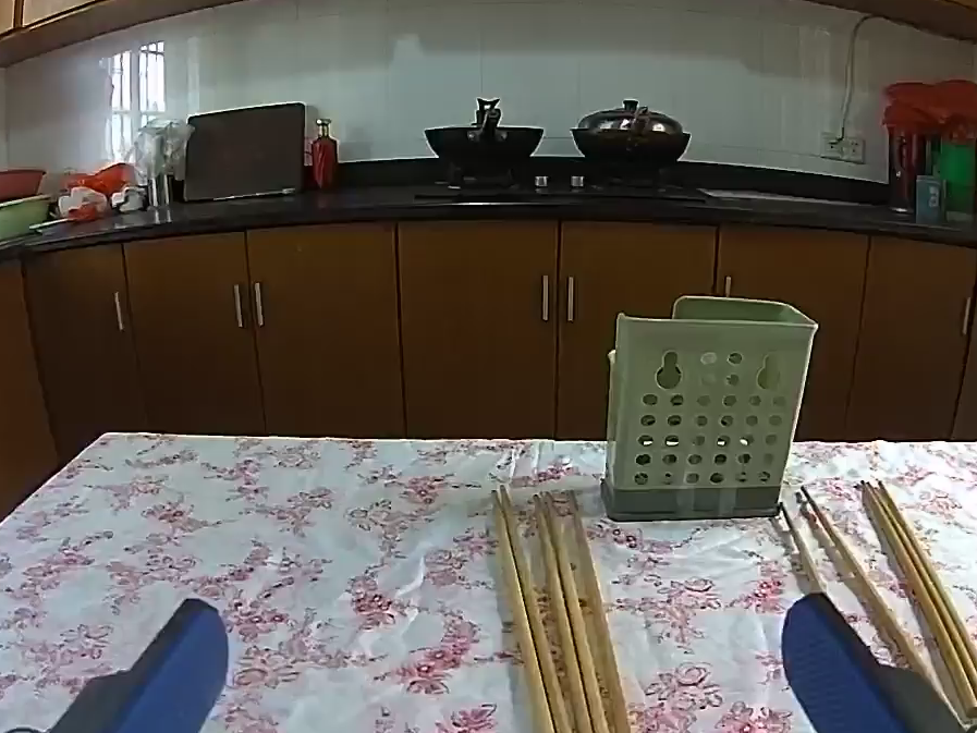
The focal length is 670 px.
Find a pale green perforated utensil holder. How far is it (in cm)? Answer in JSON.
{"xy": [709, 380], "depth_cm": 40.5}
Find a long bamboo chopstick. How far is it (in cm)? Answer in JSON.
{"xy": [503, 502], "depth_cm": 45.8}
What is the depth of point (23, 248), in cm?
146.7
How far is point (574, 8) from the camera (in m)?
1.741
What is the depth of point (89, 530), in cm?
40.7
